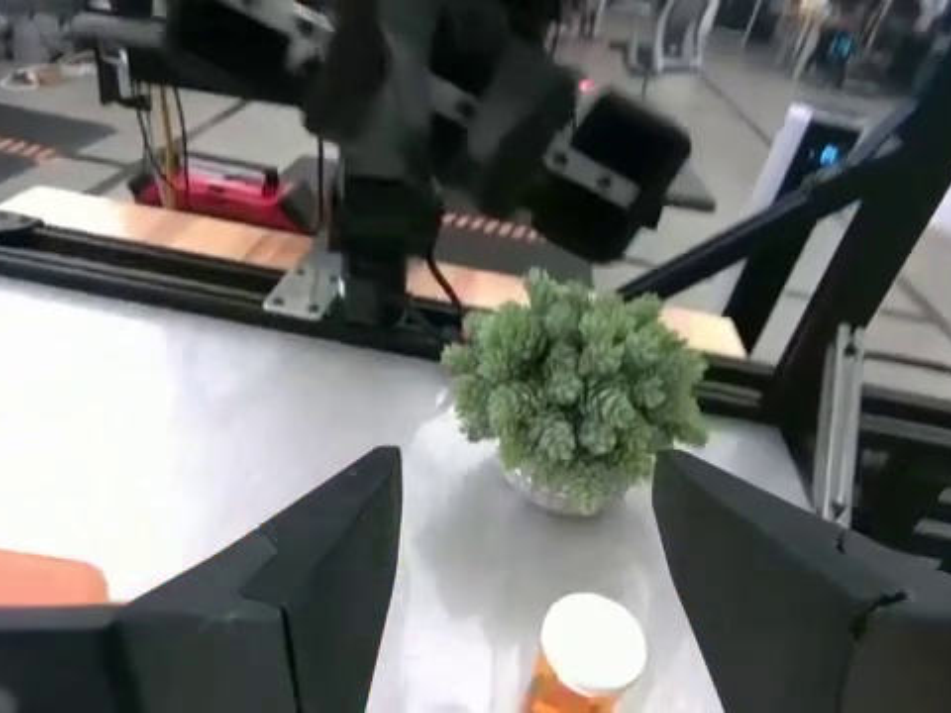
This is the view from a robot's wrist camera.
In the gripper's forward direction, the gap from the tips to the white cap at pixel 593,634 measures 125 millimeters.
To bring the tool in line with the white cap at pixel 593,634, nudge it right.
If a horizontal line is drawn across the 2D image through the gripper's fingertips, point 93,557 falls below it.
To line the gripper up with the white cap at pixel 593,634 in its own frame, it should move 42 millimeters to the right and 151 millimeters down.
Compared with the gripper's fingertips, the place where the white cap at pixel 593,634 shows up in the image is lower.
